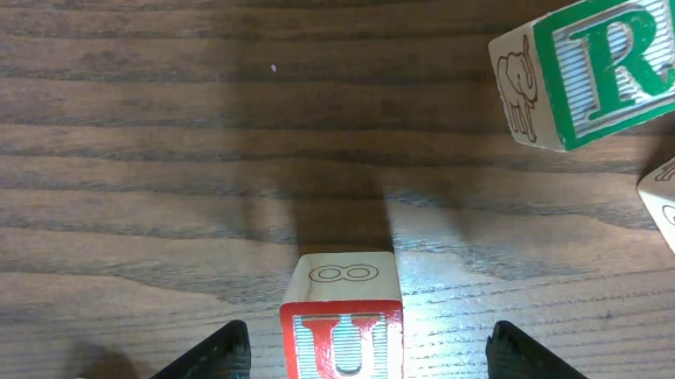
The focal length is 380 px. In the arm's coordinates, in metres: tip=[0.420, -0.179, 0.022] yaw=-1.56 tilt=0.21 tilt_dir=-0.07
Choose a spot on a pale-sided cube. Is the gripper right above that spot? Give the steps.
Pale-sided cube: at (341, 309)
Spot straight below the gripper: (362, 343)
Error right in the picture ≈ -0.005 m
Error up in the picture ≈ 0.010 m
Picture right, in the arm's axes = (cos(yaw), sin(yaw)) = (cos(-1.56), sin(-1.56)) = (0.011, -1.000)
Picture up, in the arm's axes = (-sin(yaw), cos(yaw)) = (1.000, 0.011)
Move = error right * picture right + error up * picture up = -0.005 * (0.011, -1.000) + 0.010 * (1.000, 0.011) = (0.010, 0.005) m
New position = tip + move = (0.420, -0.179) + (0.010, 0.005) = (0.430, -0.174) m
Distance to move = sqrt(0.010^2 + 0.005^2) = 0.011 m
Lined up (within 0.02 m)? 0.011 < 0.02, so yes
